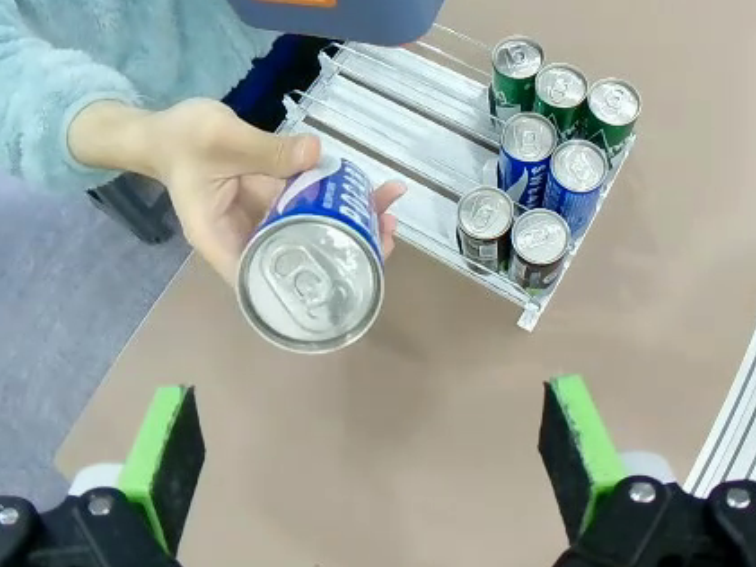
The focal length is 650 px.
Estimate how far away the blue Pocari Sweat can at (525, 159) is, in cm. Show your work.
Real span ≈ 4.6 cm
Edges: (499, 154), (548, 164)
Span in pixels = √((548 - 499)² + (164 - 154)²) = 50 px
Distance = focal length × real span / span in pixels = 650 × 4.6 / 50 = 59.8 cm
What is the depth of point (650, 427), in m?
0.579
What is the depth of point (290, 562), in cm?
57.8
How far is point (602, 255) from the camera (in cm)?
66.1
